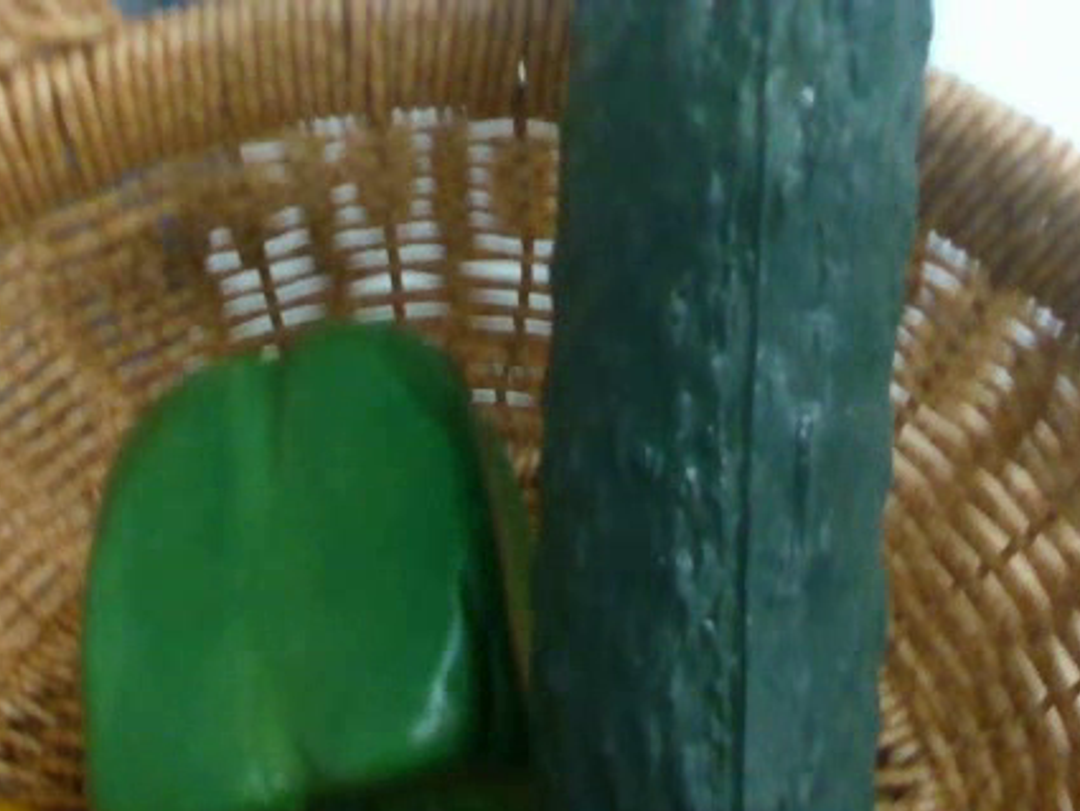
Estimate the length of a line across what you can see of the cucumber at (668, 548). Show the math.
Actual size ≈ 3.0 cm
Edge pixels: (540, 539), (879, 564)
Size in pixels = √((879 - 540)² + (564 - 539)²) = 340 px
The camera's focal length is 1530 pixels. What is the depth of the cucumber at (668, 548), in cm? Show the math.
Distance from the camera = focal length × actual size / size in pixels = 1530 × 3.0 / 340 = 13.5 cm
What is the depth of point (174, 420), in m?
0.219
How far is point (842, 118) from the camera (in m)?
0.129
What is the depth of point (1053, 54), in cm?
31.2
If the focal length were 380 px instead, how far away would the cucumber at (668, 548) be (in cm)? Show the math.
Distance from the camera = focal length × actual size / size in pixels = 380 × 3.0 / 340 = 3.4 cm
